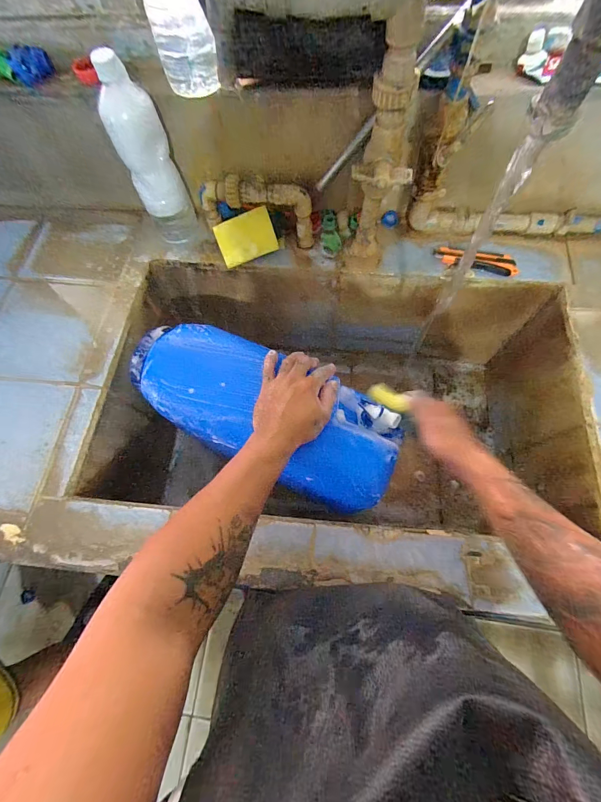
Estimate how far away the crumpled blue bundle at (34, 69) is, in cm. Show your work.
Edge pixels: (10, 67), (55, 67)
Physical span ≈ 6.7 cm
Apparent span = 55 - 10 = 45 px
Focal length ≈ 350 px
Depth = focal length · physical span / apparent span = 350 · 6.7 / 45 = 52.1 cm
